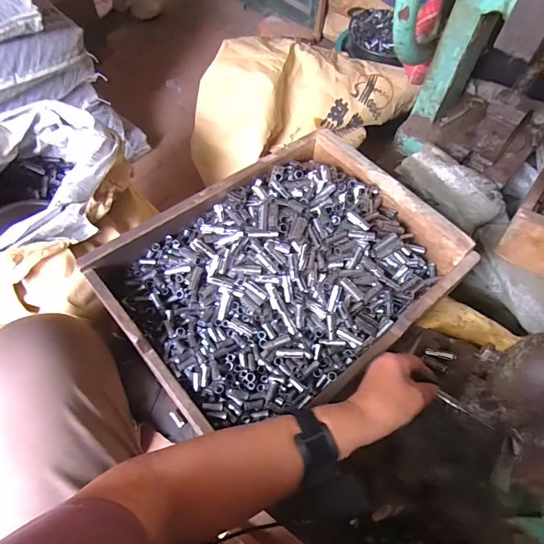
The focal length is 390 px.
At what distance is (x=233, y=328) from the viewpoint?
545 mm

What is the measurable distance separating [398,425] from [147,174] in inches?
43.06

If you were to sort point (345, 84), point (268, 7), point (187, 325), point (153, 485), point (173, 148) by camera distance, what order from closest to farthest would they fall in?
1. point (153, 485)
2. point (187, 325)
3. point (345, 84)
4. point (173, 148)
5. point (268, 7)

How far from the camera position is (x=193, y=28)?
5.326 feet

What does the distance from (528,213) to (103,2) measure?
5.733ft

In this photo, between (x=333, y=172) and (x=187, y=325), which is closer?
(x=187, y=325)

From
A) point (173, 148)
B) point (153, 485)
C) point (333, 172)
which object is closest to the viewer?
point (153, 485)

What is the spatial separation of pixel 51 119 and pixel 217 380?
0.606 meters

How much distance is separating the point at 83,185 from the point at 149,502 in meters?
0.462

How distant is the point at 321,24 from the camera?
57.95 inches

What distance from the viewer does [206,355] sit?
51.3 centimetres

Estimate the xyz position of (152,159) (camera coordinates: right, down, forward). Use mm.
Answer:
(-379, -354, 1238)

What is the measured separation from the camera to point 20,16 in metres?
0.808

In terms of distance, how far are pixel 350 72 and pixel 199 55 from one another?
0.804 meters

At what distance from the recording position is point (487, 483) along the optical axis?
17.25 inches

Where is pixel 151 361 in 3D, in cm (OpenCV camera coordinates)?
(-15.5, 11.6, 49.8)

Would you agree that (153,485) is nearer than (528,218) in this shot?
Yes

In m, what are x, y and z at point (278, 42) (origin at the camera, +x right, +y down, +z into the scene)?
(0.014, -0.531, 0.912)

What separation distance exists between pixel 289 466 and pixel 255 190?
1.312 feet

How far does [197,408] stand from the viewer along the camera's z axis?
46.7 cm

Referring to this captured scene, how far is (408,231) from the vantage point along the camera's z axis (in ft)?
1.991

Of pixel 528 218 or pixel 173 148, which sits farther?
pixel 173 148

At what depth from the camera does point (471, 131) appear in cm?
72.2
